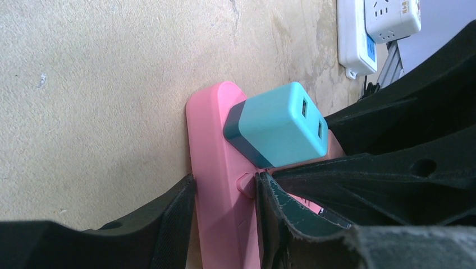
The camera defines the axes x right, y down, z forward. What's the position of the pink strip relative to it in meters?
(-0.014, 0.018, 0.136)
so where's the teal plug relative to the camera? x, y, z please, in meters, axes x right, y down, z forward.
(0.017, -0.006, 0.114)
